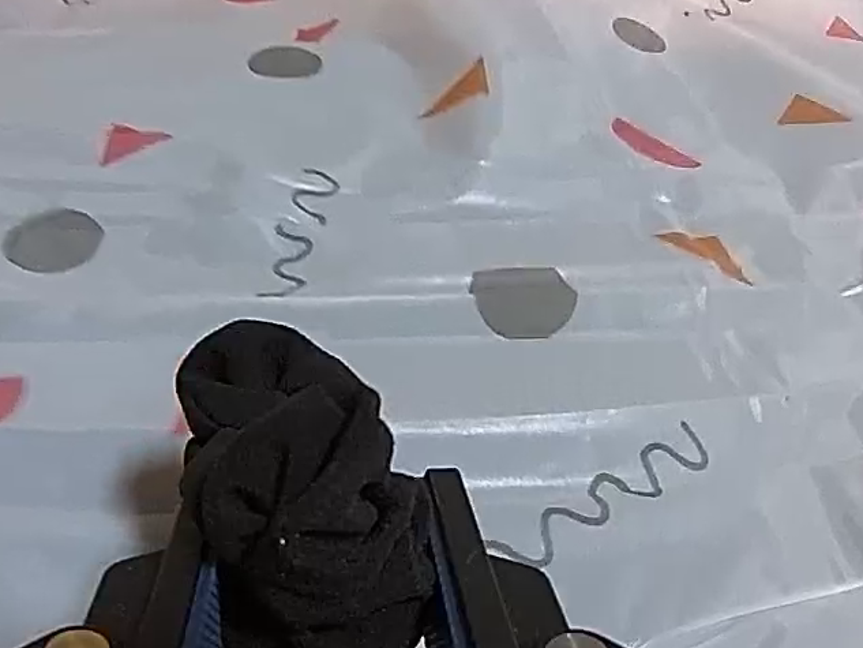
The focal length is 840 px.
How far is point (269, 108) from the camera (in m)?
0.308
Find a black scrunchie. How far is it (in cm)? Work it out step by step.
Pixel: (308, 521)
Opposite edges: (202, 529), (403, 476)
Span in pixels = √((403 − 202)² + (529 − 476)²) = 208 px
Actual span ≈ 2.7 cm
Distance = focal length × actual span ÷ span in pixels = 840 × 2.7 ÷ 208 = 10.9 cm
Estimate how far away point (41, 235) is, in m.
0.243
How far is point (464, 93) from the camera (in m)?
0.304
